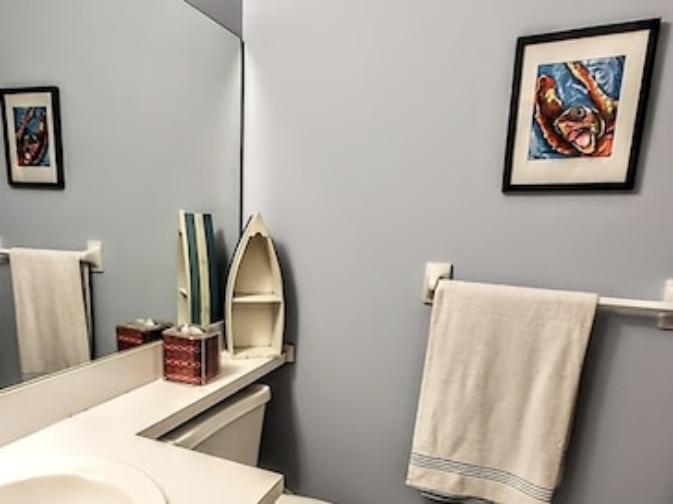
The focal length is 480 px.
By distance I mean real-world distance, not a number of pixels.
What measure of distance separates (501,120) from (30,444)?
1.31 meters

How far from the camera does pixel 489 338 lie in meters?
1.30

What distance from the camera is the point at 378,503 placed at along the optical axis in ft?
4.92

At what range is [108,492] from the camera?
0.68 m

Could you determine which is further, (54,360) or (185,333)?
(185,333)

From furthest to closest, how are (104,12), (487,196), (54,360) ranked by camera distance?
(487,196)
(104,12)
(54,360)

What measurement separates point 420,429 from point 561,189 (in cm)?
74

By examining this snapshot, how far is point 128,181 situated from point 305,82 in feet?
2.00

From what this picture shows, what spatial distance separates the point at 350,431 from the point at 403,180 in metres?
0.80

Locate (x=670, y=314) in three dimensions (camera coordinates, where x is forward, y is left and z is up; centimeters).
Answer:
(121, -79, -16)

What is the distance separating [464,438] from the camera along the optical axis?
4.37 ft

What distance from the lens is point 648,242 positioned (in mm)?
1246

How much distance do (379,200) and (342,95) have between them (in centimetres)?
32

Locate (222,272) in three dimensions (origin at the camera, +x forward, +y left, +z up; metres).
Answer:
(1.56, 0.38, -0.08)

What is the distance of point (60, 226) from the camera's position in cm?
99

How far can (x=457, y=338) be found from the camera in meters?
1.32

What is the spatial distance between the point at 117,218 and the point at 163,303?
0.28 m

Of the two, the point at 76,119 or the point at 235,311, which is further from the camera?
the point at 235,311

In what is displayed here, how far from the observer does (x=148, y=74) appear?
1.28m

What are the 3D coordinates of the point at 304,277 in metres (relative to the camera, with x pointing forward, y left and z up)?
(1.54, 0.11, -0.09)

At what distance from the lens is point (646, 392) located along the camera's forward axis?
4.12 ft

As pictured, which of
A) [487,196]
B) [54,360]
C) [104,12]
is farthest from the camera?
[487,196]

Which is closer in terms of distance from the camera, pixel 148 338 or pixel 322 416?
pixel 148 338
